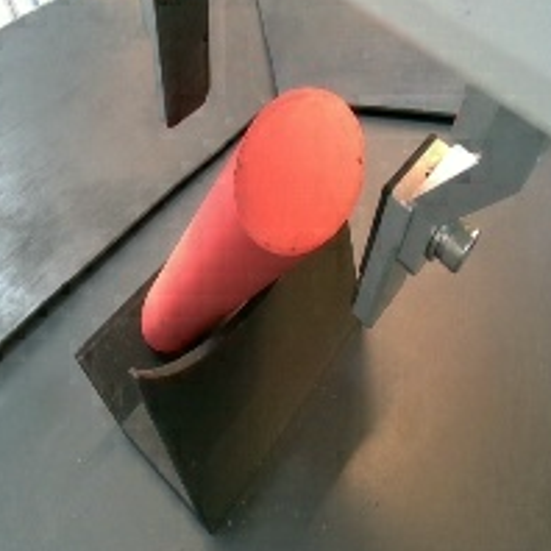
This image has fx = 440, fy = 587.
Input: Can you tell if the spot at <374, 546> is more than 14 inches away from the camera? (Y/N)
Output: N
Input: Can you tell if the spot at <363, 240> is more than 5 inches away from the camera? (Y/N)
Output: Y
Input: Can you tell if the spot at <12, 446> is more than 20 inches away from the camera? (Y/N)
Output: N
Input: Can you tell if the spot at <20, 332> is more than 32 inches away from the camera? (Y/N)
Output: N
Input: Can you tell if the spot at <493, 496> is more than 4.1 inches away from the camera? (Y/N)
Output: Y
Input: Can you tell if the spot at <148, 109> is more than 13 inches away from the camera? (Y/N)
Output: Y
